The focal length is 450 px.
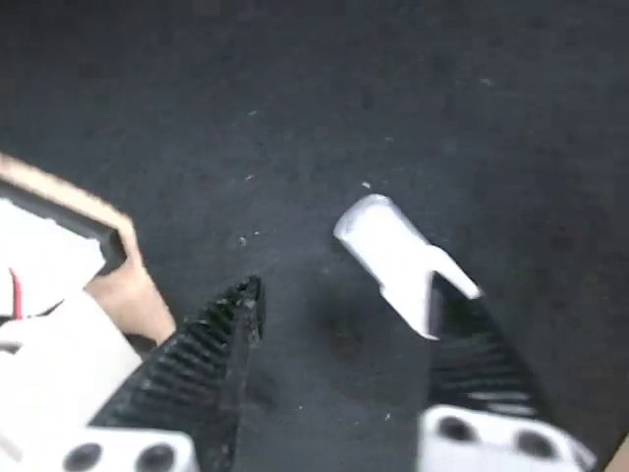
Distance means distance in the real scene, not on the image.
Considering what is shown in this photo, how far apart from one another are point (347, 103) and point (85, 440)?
0.324 feet

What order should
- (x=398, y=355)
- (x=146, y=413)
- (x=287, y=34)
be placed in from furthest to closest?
1. (x=398, y=355)
2. (x=287, y=34)
3. (x=146, y=413)

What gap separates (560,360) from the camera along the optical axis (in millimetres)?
156

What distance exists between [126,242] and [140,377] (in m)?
0.076

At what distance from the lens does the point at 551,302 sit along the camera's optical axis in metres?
0.146

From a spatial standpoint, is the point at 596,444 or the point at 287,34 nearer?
the point at 287,34

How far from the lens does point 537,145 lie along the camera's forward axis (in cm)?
12.4

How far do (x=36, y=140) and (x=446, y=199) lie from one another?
129 millimetres

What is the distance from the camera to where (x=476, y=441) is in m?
0.075

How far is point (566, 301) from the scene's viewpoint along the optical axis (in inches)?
5.72

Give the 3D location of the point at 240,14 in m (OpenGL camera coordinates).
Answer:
(-0.018, 0.057, -0.118)

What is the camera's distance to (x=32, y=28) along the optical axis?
12.6cm

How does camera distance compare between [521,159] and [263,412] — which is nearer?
[521,159]

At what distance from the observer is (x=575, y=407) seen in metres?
0.166

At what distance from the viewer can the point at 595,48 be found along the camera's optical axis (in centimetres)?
11.1

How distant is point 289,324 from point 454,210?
72 mm

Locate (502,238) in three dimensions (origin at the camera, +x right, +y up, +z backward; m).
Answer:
(0.059, -0.003, -0.137)

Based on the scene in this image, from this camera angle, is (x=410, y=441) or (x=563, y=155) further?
(x=410, y=441)

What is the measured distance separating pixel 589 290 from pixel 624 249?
1.7 centimetres

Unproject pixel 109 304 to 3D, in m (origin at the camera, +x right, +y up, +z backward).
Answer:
(-0.076, -0.028, -0.171)

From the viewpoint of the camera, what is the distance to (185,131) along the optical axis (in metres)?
0.134

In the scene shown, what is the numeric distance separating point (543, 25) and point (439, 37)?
25 mm

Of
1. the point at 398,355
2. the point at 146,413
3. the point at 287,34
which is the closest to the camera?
the point at 146,413
